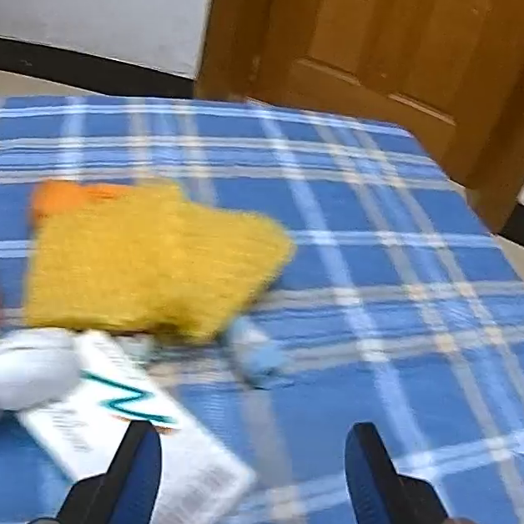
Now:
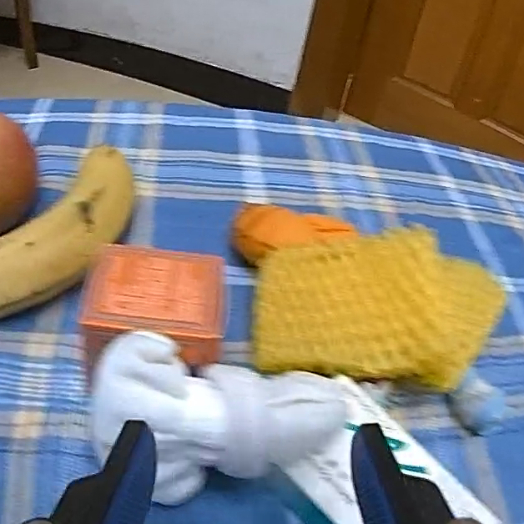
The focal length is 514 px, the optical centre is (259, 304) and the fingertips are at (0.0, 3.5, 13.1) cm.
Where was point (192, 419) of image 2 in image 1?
out of view
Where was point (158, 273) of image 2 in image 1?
out of view
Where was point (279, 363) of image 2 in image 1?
[38, 321]
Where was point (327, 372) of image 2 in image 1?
[79, 327]
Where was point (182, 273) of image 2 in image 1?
out of view
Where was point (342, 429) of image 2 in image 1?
[79, 379]
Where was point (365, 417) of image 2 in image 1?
[103, 368]
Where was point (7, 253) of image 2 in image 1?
out of view
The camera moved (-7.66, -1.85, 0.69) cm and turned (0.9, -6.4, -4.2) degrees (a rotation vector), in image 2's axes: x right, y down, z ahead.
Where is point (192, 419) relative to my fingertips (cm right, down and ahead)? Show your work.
In image 1: out of view, so can't triangulate
Depth: about 14.0 cm
Right of the camera = (x - centre x) * depth / focal length = (192 - 259) * 14.0 / 514 = -1.8 cm
Down from the camera = (y - centre y) * depth / focal length = (419 - 304) * 14.0 / 514 = 3.1 cm
Offset = (right, down, depth) - fingertips = (-1.8, 3.1, 14.0) - (0.0, 3.5, 13.1) = (-1.8, -0.4, 0.9) cm
Between the fingers? maybe
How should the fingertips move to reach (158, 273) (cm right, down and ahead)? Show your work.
In image 1: out of view, so can't triangulate
Depth: about 18.4 cm
Right of the camera = (x - centre x) * depth / focal length = (158 - 259) * 18.4 / 514 = -3.6 cm
Down from the camera = (y - centre y) * depth / focal length = (273 - 304) * 18.4 / 514 = -1.1 cm
Offset = (right, down, depth) - fingertips = (-3.6, -1.1, 18.4) - (0.0, 3.5, 13.1) = (-3.6, -4.6, 5.3) cm
Between the fingers? no
